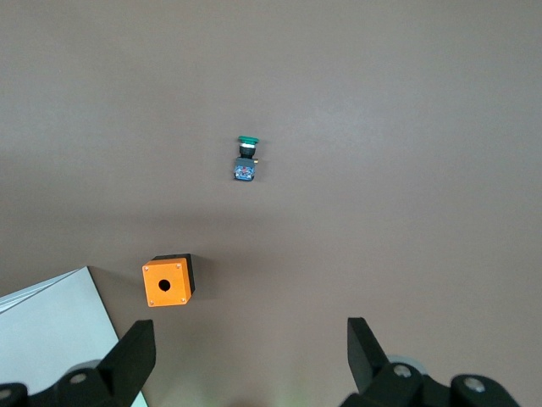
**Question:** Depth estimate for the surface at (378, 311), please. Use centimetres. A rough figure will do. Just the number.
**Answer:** 65

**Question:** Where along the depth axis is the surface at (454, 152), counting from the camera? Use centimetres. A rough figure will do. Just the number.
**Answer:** 60

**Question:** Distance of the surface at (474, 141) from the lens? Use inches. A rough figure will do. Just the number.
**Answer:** 24

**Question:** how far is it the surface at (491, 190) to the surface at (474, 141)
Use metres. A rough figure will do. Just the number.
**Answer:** 0.10

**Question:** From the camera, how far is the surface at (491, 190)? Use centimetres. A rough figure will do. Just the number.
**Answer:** 61

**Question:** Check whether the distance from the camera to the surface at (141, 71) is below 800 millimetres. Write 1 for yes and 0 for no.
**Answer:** 1

